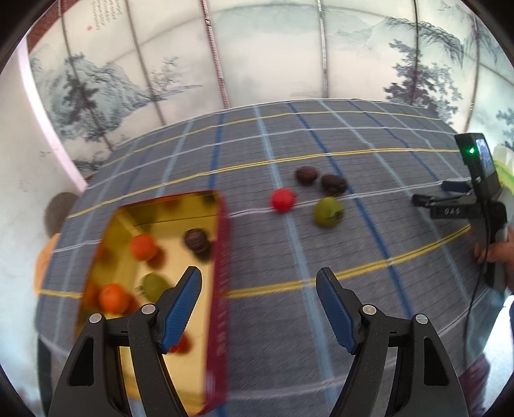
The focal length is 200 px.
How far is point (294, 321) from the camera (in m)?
0.168
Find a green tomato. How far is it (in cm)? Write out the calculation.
Position in the image: (329, 212)
Endpoints: (328, 196), (328, 227)
Size in the image = 227 - 196 = 31 px
True size: about 3.5 cm
Distance from the camera = focal length * true size / size in the image = 200 * 3.5 / 31 = 22.6 cm
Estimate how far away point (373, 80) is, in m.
0.675
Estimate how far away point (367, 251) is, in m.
0.201
